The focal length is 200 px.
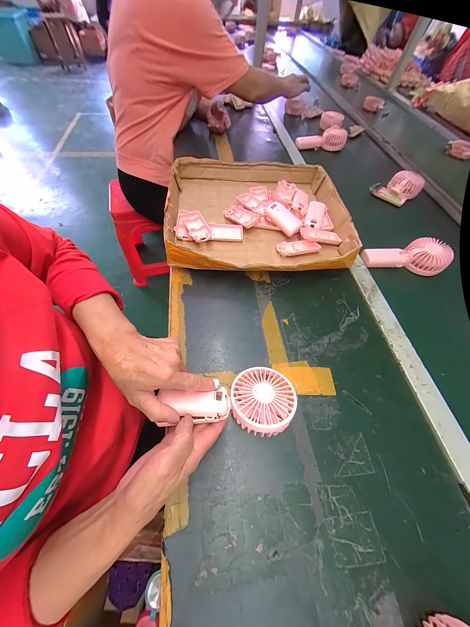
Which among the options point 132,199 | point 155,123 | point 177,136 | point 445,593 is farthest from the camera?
point 132,199

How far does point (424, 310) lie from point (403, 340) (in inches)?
5.40

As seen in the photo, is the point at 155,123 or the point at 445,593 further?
the point at 155,123

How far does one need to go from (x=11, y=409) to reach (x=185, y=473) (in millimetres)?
167

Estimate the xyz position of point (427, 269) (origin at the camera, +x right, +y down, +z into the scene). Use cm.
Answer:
(42.7, -9.6, 44.5)

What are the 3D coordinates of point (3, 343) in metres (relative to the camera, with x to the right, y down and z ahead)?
(-0.199, 0.026, 0.173)

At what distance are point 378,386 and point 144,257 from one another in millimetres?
1484

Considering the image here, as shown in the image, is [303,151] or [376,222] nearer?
[376,222]

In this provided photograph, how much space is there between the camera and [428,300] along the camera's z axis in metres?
0.443

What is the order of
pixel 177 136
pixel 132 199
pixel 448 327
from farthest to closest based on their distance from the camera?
pixel 132 199, pixel 177 136, pixel 448 327

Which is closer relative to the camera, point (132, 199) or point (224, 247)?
point (224, 247)

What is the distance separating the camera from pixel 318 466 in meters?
0.279

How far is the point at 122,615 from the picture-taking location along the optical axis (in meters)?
0.541

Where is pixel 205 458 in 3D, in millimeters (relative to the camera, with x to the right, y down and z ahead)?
(-40, 198, 275)

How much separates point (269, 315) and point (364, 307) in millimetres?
198

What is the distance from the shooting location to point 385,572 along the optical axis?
23.4 cm

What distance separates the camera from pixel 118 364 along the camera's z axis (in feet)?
0.755

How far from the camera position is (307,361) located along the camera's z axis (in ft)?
1.155

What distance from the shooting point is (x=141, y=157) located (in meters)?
0.674

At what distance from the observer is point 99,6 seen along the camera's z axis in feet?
1.730

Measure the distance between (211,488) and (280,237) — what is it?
49.0 centimetres

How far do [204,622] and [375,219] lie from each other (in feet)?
2.995

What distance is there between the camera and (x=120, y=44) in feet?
1.676
